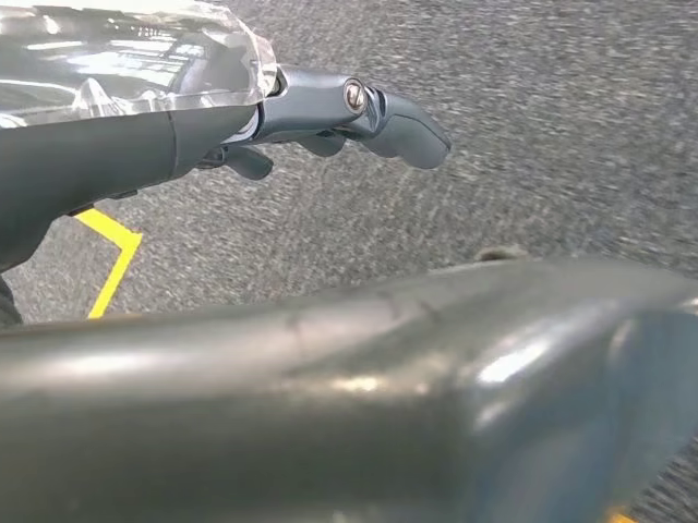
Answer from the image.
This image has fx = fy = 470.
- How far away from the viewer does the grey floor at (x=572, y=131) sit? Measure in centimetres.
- 67.1 cm.
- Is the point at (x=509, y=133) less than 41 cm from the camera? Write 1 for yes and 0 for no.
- 0
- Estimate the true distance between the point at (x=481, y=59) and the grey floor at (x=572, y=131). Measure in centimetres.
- 19.7 cm.
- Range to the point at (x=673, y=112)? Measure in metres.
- 0.617 m.
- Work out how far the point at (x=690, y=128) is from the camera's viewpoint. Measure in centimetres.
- 60.3 cm.
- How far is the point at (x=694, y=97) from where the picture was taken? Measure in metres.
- 0.609 m.
